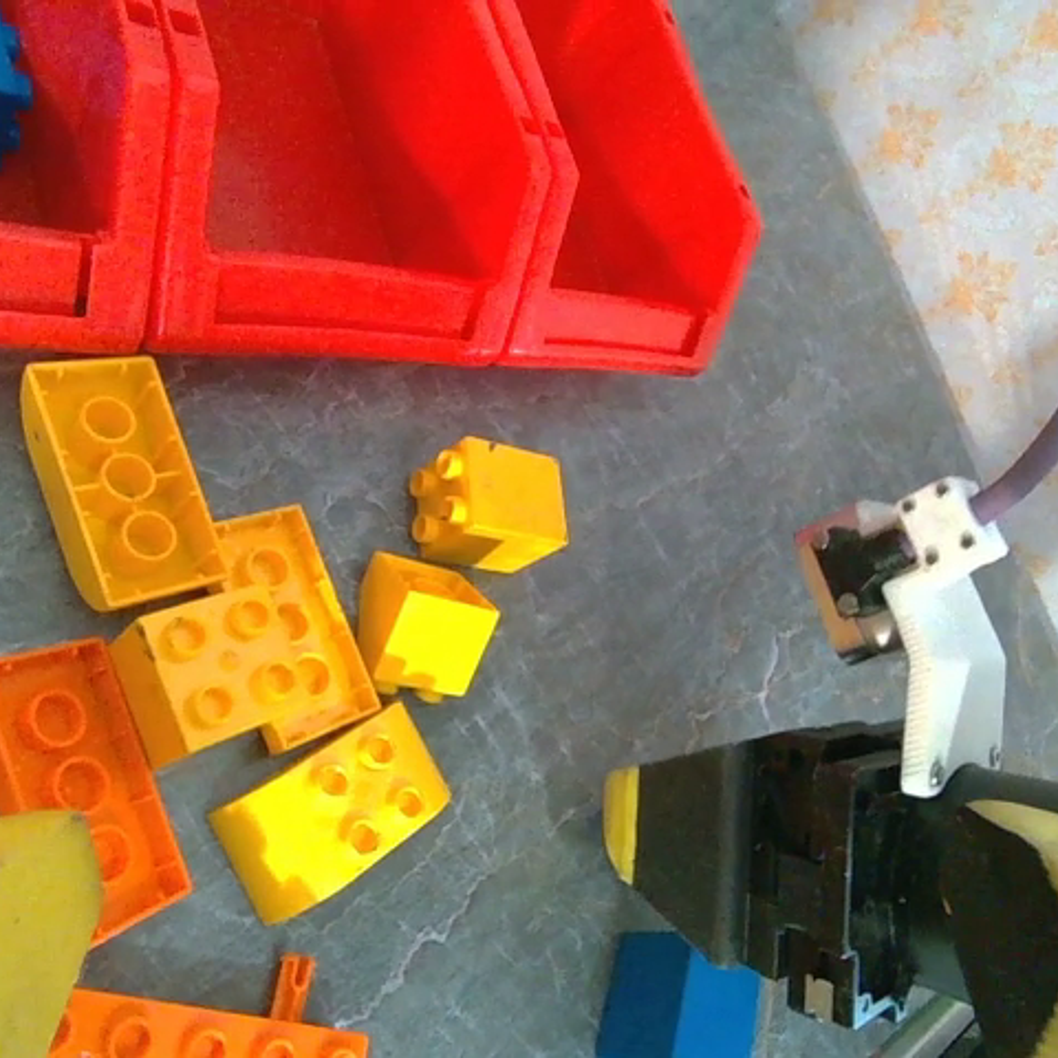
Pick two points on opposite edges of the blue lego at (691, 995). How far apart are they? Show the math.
True size: about 4.6 cm
Opposite edges: (607, 995), (757, 995)
Size in pixels = 757 - 607 = 150 px
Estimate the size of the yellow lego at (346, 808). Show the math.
True size: about 5.8 cm
Opposite edges: (237, 874), (431, 758)
Size in pixels = sqrt((431 - 237)^2 + (874 - 758)^2) = 226 px
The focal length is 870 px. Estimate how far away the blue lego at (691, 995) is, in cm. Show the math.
Distance = focal length * true size / size in pixels = 870 * 4.6 / 150 = 26.7 cm
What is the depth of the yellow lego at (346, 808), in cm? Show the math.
Distance = focal length * true size / size in pixels = 870 * 5.8 / 226 = 22.3 cm
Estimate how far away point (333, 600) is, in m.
0.25
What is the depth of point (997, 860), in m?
0.08
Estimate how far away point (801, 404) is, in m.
0.49
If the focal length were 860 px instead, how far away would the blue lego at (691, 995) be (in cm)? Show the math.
Distance = focal length * true size / size in pixels = 860 * 4.6 / 150 = 26.4 cm
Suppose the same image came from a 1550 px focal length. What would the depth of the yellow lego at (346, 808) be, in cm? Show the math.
Distance = focal length * true size / size in pixels = 1550 * 5.8 / 226 = 39.8 cm
